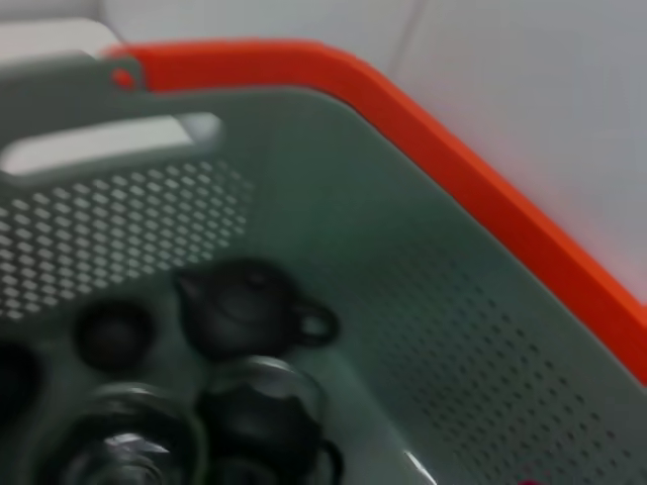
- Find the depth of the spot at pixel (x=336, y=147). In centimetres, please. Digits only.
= 35.8
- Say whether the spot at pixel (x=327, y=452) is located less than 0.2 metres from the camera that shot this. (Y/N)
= N
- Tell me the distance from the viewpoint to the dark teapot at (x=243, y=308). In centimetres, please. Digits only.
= 37.5
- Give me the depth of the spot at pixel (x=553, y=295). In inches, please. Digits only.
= 11.0
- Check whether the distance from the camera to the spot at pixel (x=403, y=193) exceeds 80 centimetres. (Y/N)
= N
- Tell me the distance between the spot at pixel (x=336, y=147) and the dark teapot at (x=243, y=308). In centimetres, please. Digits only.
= 11.3
